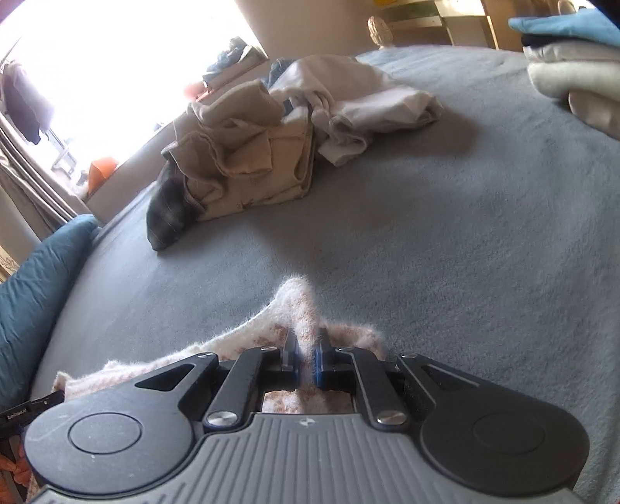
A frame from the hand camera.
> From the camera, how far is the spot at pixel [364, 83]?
Approximately 389 mm
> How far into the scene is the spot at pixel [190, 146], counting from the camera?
Approximately 325 mm
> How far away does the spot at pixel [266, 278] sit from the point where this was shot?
Approximately 269 mm
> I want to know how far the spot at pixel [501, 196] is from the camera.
Approximately 195 mm
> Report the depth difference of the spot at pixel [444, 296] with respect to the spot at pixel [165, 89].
Approximately -1546 mm
